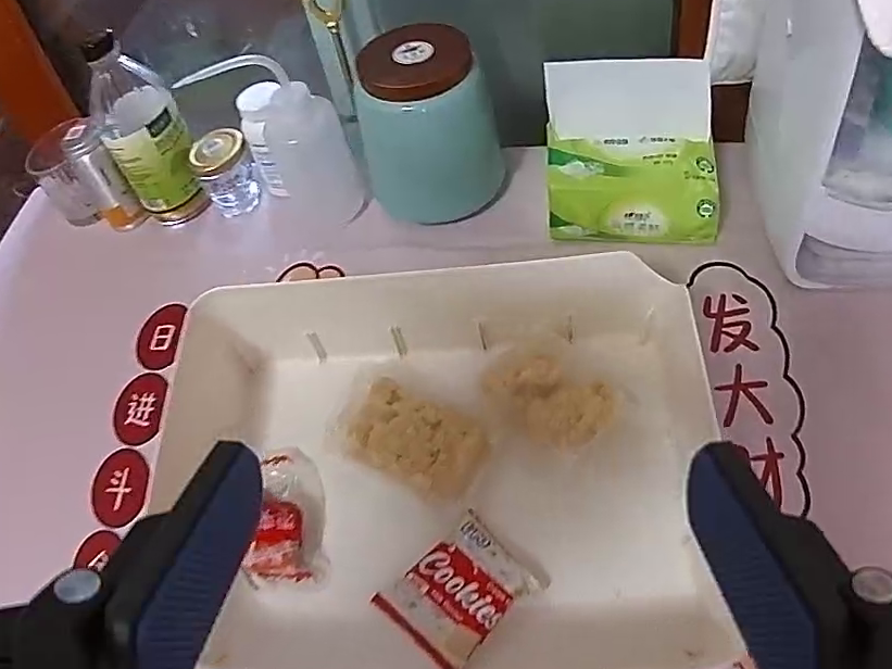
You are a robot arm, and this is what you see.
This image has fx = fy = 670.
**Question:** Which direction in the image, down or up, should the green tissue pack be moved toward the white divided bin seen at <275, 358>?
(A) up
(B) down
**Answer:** (B) down

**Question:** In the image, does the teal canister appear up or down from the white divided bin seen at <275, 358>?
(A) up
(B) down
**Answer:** (A) up

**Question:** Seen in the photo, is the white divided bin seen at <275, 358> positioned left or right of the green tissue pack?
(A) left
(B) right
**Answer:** (A) left

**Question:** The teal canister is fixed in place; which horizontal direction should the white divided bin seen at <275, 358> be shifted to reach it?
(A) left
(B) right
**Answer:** (B) right

